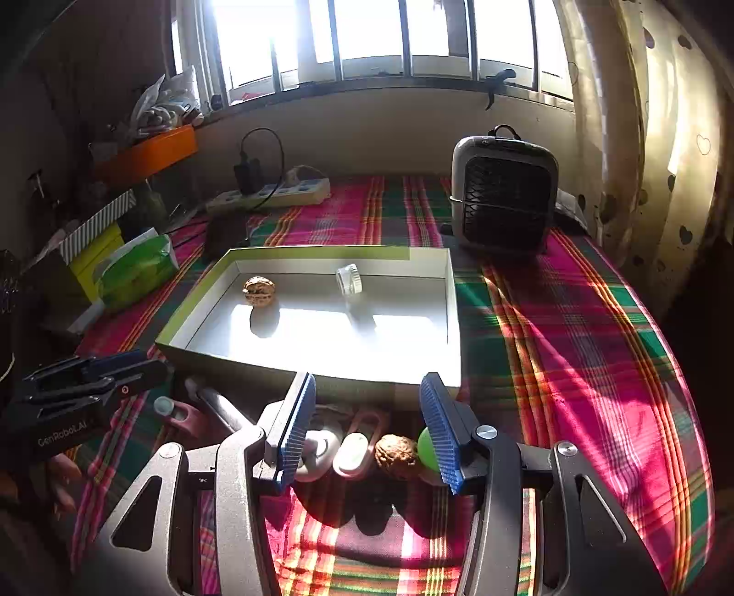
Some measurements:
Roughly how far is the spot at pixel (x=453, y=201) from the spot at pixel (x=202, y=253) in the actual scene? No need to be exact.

14 in.

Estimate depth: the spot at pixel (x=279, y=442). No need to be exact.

3 in.

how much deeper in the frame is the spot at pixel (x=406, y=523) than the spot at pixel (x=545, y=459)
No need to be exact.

2 in.

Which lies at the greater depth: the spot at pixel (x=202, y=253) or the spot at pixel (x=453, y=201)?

The spot at pixel (x=202, y=253).

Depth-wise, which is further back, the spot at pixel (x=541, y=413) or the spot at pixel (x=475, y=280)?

The spot at pixel (x=475, y=280).

